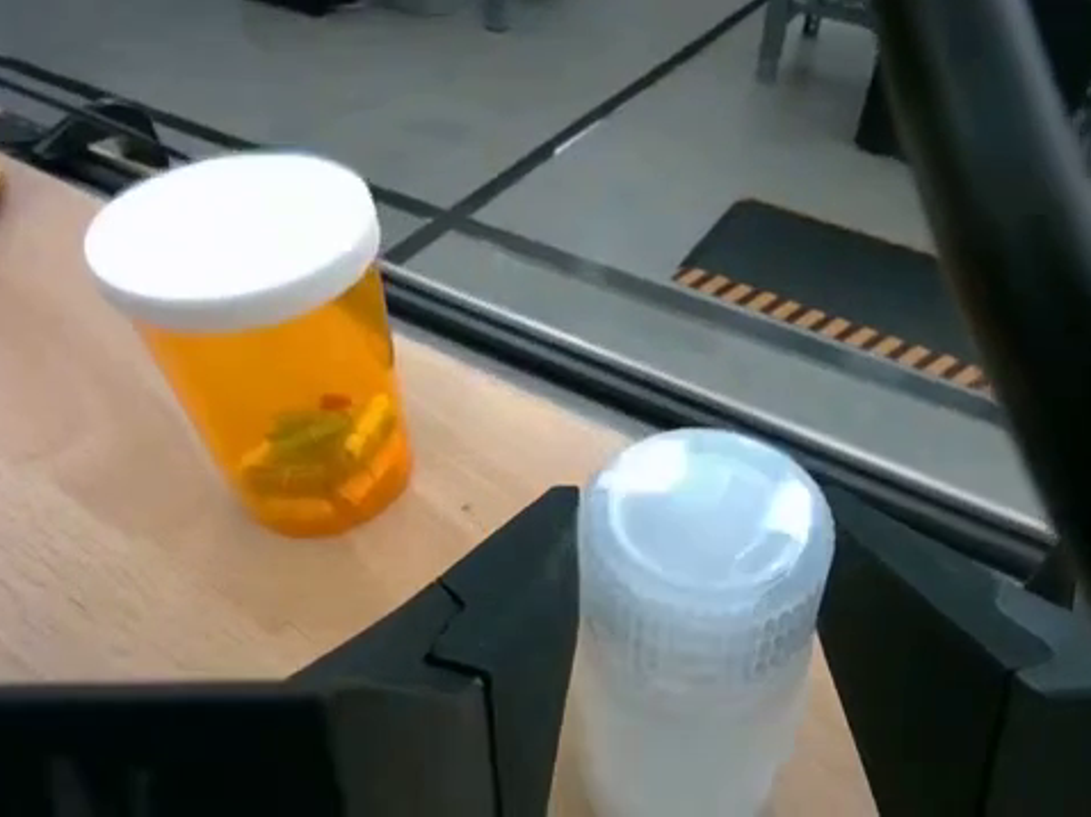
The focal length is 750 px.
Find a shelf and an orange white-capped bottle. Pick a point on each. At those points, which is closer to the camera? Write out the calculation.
Shelf: at (51, 510), depth ~ 16.3 cm
Orange white-capped bottle: at (268, 338), depth ~ 12.1 cm
Depths: 12.1 < 16.3
Answer: orange white-capped bottle
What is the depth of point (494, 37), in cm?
341.3
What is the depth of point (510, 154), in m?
2.658
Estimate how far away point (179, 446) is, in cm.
17.8
